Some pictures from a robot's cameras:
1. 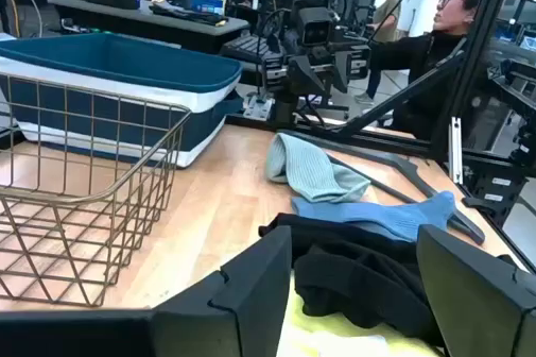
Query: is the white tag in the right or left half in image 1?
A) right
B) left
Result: A) right
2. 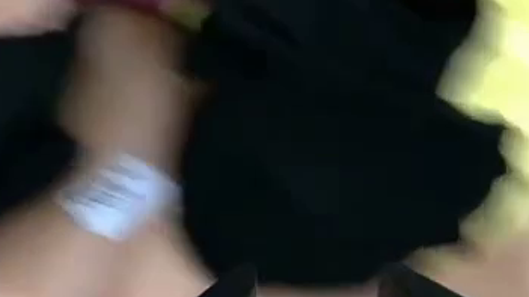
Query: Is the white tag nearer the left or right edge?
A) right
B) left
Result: B) left
